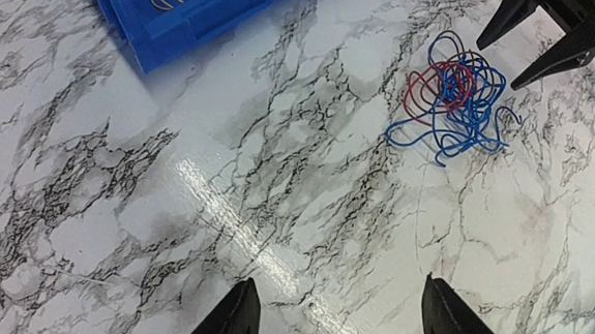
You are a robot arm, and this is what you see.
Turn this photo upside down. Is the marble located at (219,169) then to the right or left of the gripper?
Right
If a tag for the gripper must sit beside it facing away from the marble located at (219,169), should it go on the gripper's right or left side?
Right
